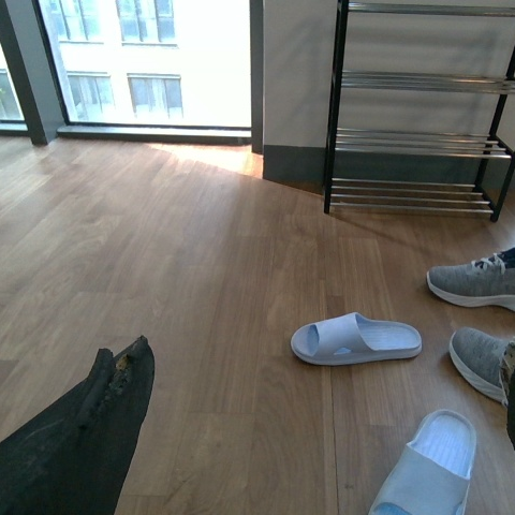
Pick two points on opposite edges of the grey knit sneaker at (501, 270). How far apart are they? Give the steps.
True span ≈ 10.8 cm
Endpoints: (496, 304), (504, 251)
Span in the image = √((504 − 496)² + (304 − 251)²) = 54 px
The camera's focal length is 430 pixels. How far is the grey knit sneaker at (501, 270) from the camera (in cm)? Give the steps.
Distance = focal length × true span ÷ span in the image = 430 × 10.8 ÷ 54 = 86.0 cm
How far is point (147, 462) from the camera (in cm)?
60.6
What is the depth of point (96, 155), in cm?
167.2
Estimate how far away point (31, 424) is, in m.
0.071
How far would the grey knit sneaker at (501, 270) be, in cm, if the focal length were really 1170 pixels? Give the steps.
Distance = focal length × true span ÷ span in the image = 1170 × 10.8 ÷ 54 = 234.0 cm
